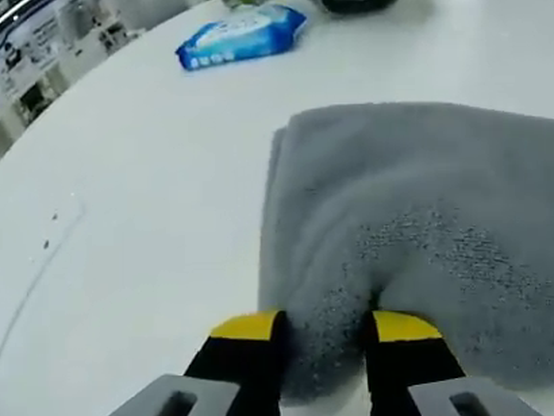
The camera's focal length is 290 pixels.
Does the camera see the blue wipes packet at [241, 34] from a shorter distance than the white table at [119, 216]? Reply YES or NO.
NO
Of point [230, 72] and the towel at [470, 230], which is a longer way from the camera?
point [230, 72]
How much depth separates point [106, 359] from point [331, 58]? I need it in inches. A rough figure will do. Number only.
6
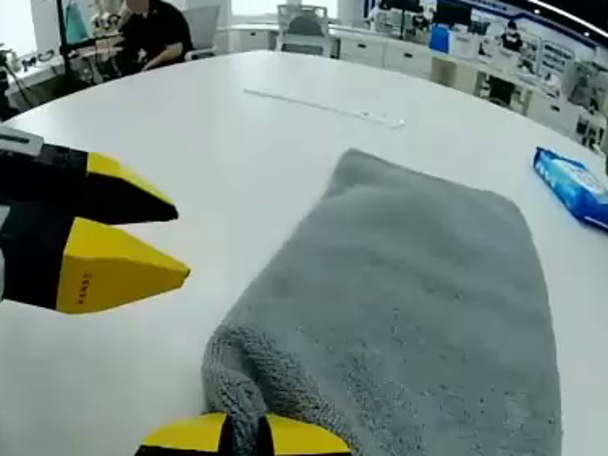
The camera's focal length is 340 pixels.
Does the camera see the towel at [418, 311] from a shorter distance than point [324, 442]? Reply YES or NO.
NO
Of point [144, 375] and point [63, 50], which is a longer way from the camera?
point [63, 50]
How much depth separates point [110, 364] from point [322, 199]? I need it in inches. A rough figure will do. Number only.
5
